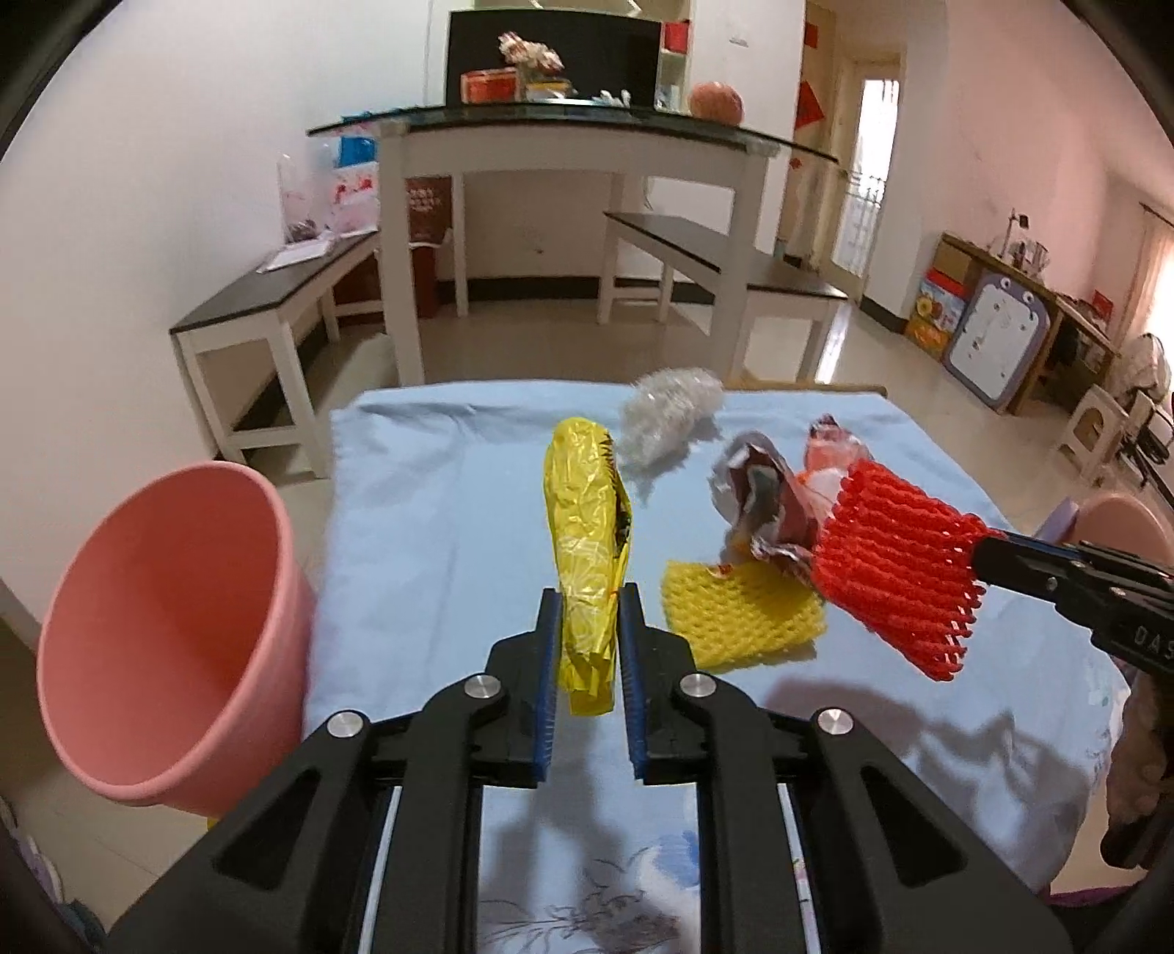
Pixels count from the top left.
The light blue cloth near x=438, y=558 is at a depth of 0.230 m.
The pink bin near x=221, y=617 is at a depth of 0.258 m.
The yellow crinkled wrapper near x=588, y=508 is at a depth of 0.136 m.
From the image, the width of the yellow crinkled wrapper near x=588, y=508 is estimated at 0.021 m.
